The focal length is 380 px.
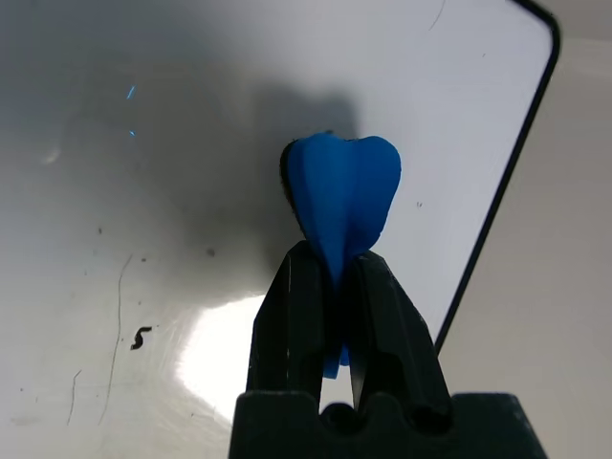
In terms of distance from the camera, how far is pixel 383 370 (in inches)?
3.05

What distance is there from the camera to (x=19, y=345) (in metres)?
0.11

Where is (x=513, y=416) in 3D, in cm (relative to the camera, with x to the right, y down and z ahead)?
(3.6, 3.2, 6.3)

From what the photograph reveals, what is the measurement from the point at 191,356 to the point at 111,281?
0.04 m

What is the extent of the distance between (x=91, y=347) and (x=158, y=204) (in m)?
0.05

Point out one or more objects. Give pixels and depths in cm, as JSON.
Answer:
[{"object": "blue eraser", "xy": [342, 186], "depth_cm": 10.9}]

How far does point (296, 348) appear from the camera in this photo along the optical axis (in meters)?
0.08

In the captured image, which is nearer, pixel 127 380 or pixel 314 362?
pixel 314 362

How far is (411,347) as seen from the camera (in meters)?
0.08

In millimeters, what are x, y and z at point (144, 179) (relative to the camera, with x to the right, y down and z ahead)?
(-47, -15, 114)

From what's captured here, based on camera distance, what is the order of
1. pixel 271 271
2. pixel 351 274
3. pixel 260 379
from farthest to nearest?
pixel 271 271 → pixel 351 274 → pixel 260 379

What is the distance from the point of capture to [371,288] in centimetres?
9.2

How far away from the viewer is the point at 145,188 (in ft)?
0.38

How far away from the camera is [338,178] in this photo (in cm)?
10.9

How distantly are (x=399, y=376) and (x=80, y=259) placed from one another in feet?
0.32

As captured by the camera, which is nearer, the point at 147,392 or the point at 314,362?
the point at 314,362

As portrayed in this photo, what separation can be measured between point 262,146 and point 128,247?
0.177 feet

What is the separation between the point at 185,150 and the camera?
117mm
